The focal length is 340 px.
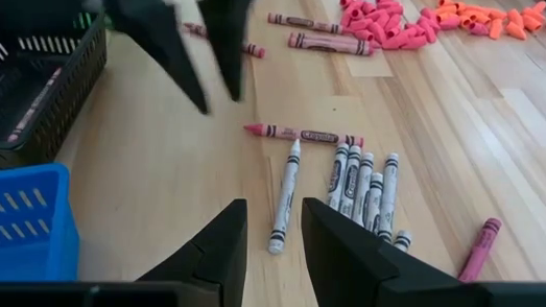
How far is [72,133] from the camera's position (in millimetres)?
248

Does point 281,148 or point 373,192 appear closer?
point 373,192

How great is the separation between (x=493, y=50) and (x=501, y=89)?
0.07 meters

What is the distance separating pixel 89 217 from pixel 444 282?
0.21 metres

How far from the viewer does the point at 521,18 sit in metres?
0.41

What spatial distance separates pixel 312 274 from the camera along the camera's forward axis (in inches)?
3.73

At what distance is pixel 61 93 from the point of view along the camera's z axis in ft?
0.70

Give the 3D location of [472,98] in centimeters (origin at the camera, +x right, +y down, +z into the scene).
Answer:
(18.1, -5.0, 32.2)

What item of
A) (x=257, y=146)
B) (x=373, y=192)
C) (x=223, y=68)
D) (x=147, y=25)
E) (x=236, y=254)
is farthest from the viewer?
(x=257, y=146)

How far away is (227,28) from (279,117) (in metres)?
0.10

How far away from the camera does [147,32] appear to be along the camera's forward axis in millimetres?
166

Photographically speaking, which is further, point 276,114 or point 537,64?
point 537,64

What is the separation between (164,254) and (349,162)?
142 mm

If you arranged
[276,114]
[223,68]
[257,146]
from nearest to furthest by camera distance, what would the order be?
[223,68] < [257,146] < [276,114]

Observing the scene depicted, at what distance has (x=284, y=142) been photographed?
26.6 cm

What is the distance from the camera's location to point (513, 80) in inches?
13.60

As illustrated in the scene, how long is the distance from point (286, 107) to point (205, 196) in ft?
0.36

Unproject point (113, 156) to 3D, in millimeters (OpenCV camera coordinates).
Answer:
(-117, 2, 239)

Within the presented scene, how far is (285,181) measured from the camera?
0.784 feet

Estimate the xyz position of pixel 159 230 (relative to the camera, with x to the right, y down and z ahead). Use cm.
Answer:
(-7.2, 4.8, 20.9)

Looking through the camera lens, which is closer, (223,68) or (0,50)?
(223,68)

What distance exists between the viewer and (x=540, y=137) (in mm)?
301

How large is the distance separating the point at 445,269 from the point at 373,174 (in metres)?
0.07
